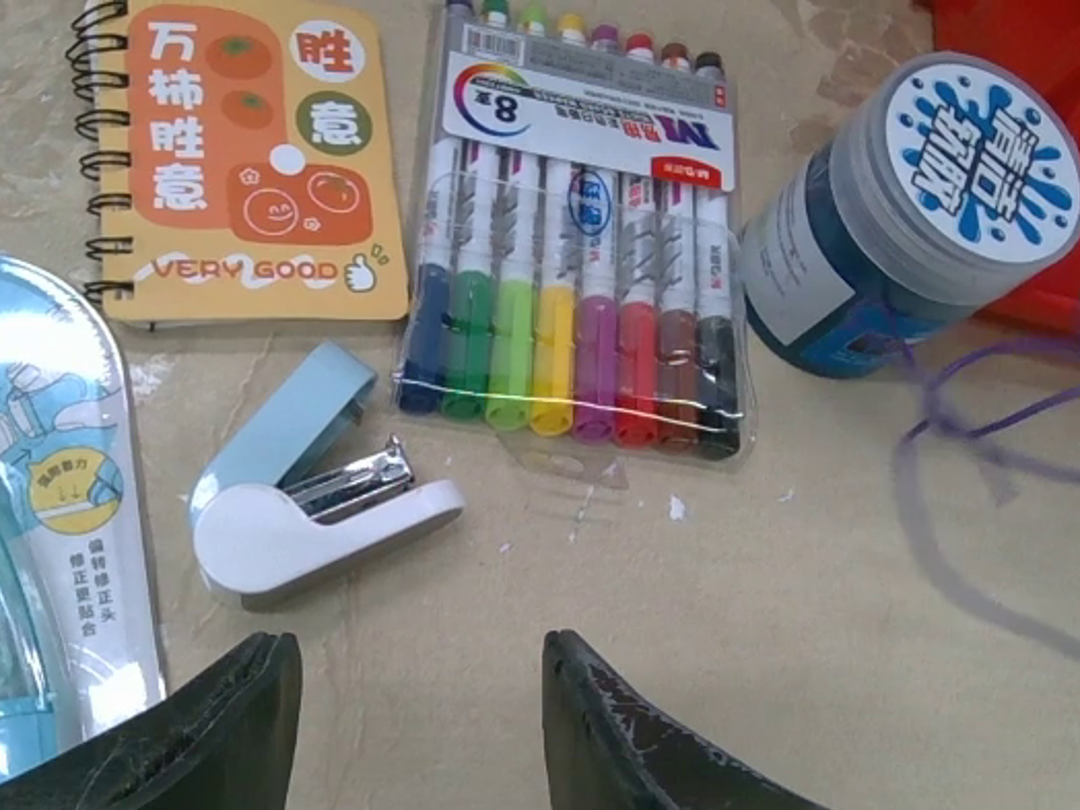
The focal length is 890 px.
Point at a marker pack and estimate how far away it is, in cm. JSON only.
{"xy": [576, 310], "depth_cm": 25.1}
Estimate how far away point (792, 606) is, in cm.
25.7
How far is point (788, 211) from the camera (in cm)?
25.2
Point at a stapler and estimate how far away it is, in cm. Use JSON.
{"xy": [289, 524], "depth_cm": 20.4}
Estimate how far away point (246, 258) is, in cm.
23.4
